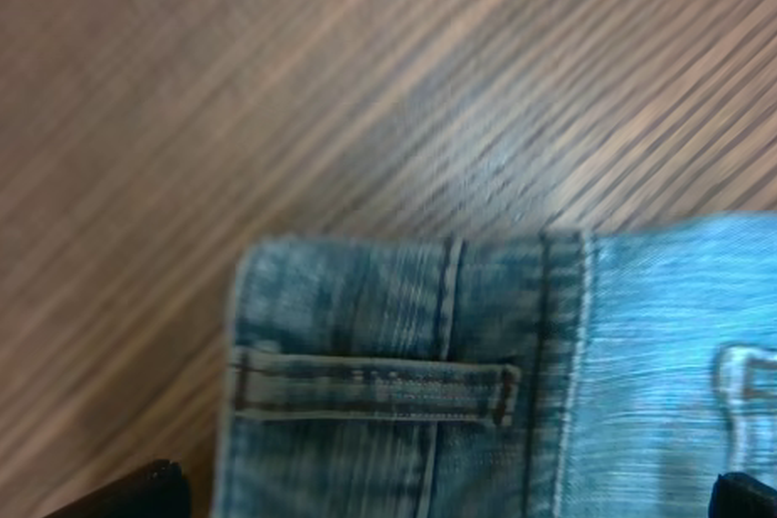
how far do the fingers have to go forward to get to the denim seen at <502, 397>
0.022 meters
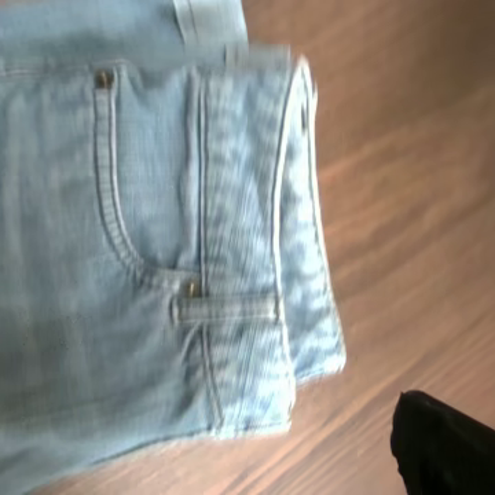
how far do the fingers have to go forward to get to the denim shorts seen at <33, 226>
0.154 meters
